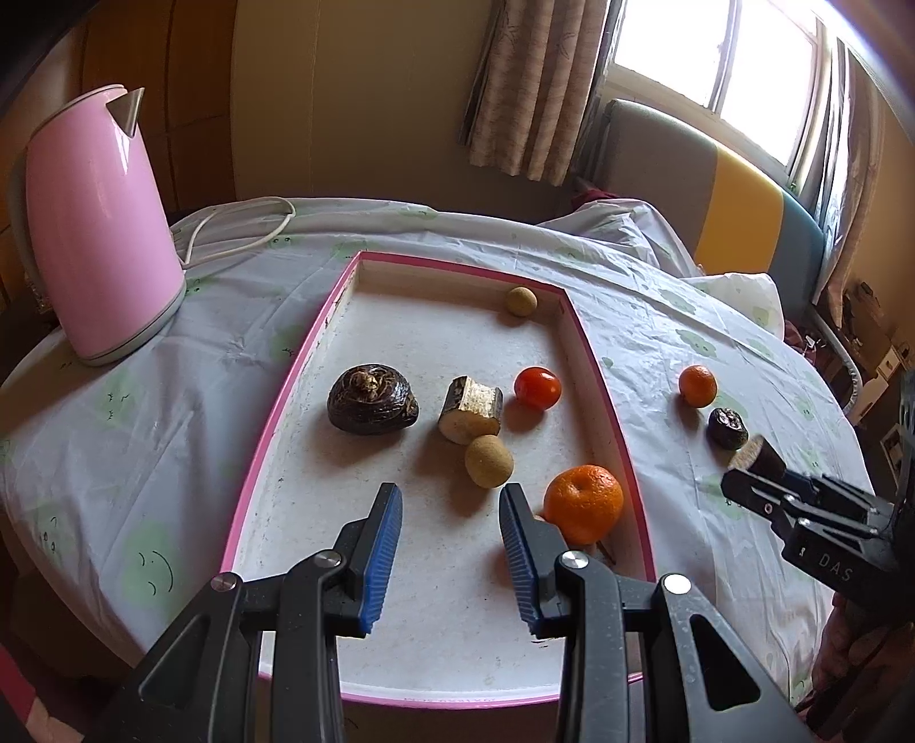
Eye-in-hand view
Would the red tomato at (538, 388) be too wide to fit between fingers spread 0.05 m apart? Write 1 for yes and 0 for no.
0

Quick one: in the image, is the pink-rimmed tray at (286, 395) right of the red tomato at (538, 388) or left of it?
left

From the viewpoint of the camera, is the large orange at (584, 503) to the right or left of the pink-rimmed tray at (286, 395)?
right

